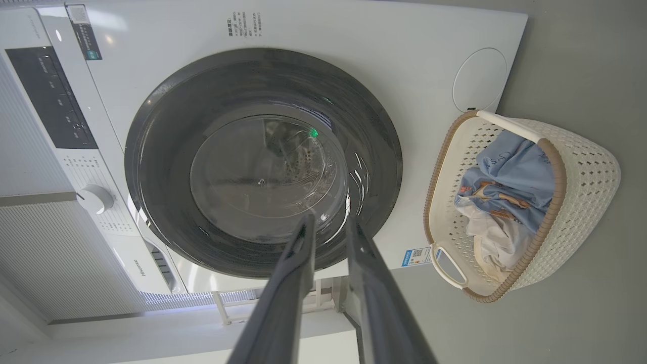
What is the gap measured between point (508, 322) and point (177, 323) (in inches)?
77.80

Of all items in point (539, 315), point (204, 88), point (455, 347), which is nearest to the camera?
point (204, 88)

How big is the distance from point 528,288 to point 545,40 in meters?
0.411

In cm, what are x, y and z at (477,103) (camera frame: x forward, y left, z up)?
(42.7, -27.4, 13.8)

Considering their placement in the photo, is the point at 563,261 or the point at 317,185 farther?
the point at 317,185

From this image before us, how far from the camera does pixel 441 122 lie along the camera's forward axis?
0.435 m

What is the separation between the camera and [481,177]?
1.409ft

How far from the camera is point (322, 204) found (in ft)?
1.721

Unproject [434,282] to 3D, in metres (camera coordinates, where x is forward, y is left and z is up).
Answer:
(0.726, -0.334, -0.300)

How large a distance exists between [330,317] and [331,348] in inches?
9.98

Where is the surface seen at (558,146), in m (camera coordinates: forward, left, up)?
(0.263, -0.262, 0.039)

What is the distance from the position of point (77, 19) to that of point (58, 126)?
167 mm

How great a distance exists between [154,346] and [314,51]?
1921 mm

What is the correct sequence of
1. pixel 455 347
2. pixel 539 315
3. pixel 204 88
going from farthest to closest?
pixel 455 347, pixel 539 315, pixel 204 88

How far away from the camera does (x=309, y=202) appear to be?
1.719 ft

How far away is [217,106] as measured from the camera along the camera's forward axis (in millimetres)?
341

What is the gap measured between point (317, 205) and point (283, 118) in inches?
7.88

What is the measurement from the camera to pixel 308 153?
1.542ft

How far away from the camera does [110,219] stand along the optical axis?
45.9 centimetres

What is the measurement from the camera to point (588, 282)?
32.6cm

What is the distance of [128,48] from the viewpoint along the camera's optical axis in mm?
312

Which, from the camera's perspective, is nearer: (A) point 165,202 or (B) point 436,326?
(A) point 165,202
